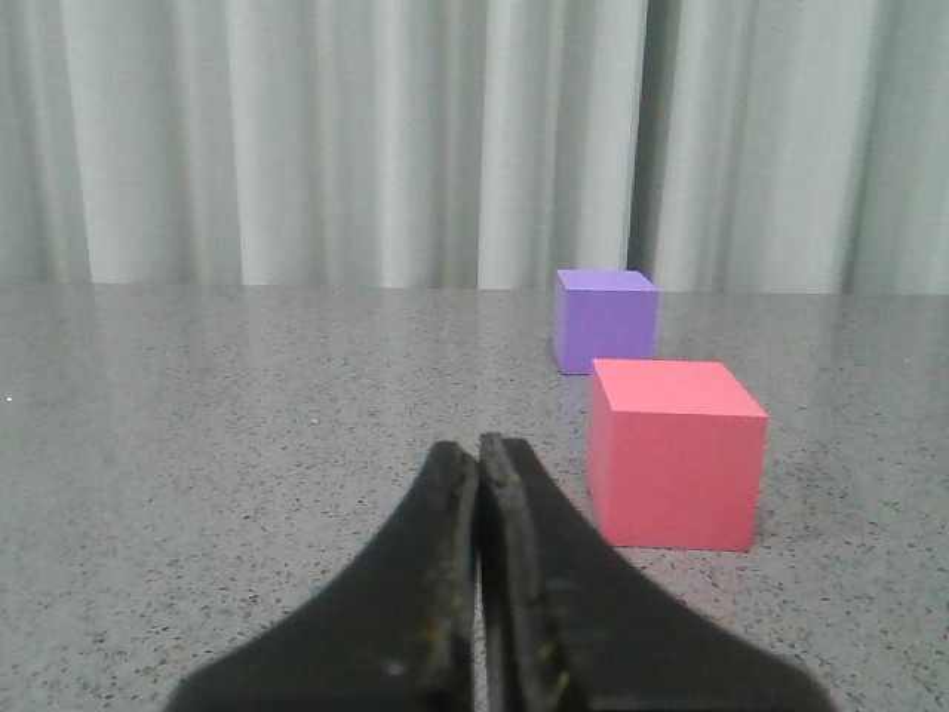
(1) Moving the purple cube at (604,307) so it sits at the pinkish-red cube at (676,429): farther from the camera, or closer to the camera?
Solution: closer
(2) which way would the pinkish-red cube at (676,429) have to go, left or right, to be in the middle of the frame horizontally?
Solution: left
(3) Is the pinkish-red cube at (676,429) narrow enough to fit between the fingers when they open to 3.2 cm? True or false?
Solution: false
